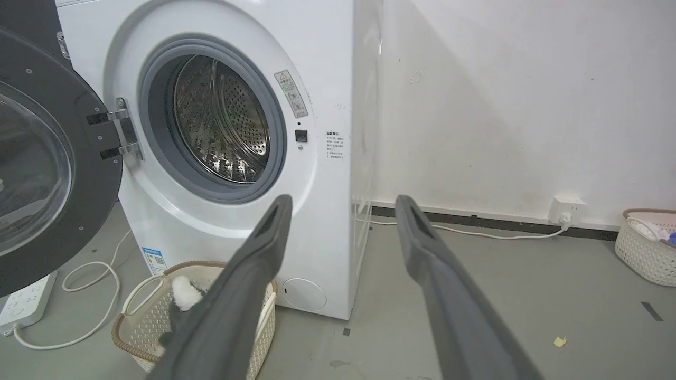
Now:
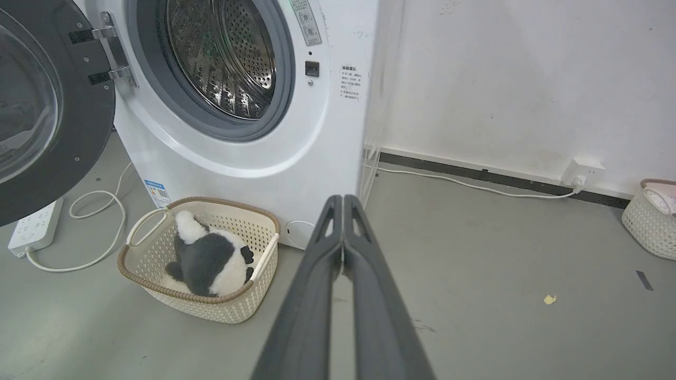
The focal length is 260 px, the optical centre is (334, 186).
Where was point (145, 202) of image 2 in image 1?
[140, 271]
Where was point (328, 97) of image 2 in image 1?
[316, 158]
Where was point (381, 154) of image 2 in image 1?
[373, 208]
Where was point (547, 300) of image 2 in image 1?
[557, 342]
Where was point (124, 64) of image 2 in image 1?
[133, 140]
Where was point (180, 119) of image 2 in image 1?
[181, 187]
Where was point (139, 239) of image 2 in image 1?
[135, 308]
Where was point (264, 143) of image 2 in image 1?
[260, 203]
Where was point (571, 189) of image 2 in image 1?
[559, 226]
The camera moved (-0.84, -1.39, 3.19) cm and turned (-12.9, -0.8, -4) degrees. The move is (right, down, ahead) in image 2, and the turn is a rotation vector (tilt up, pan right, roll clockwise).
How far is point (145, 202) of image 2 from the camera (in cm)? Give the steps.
Same point in image 1: (140, 271)
Lens distortion: small
Corrected for the turn = (140, 271) rotated by (12.9, 0.8, 4) degrees = (150, 197)
Disparity in x = 150 - 145 = 5 px, too small to triangulate
Depth ≈ 85.0 cm
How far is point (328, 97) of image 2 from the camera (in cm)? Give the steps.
Same point in image 1: (316, 158)
Lens distortion: small
Corrected for the turn = (316, 158) rotated by (12.9, 0.8, 4) degrees = (323, 95)
Disparity in x = 323 - 328 = -5 px, too small to triangulate
Depth ≈ 42.3 cm
